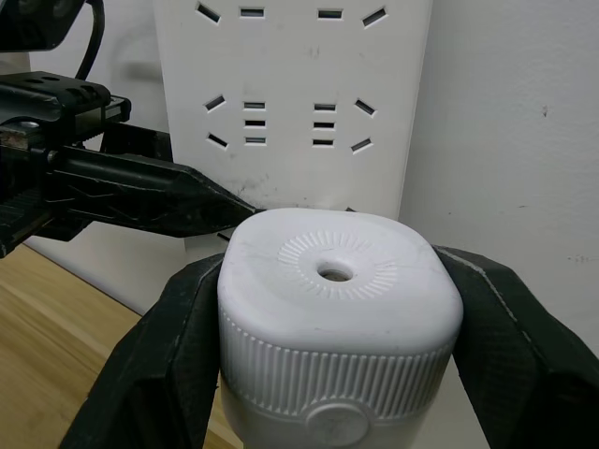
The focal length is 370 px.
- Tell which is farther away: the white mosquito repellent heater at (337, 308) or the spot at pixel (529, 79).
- The spot at pixel (529, 79) is more distant.
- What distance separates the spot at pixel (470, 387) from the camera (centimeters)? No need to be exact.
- I'd estimate 8 centimeters.
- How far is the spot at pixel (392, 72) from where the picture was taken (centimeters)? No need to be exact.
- Depth: 11 centimeters.
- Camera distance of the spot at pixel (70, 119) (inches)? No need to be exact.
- The spot at pixel (70, 119) sits about 5 inches away.
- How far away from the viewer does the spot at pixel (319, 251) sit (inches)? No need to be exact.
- Roughly 4 inches from the viewpoint.
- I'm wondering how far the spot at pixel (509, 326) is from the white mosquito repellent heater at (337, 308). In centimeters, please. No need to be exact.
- Looks like 3 centimeters.
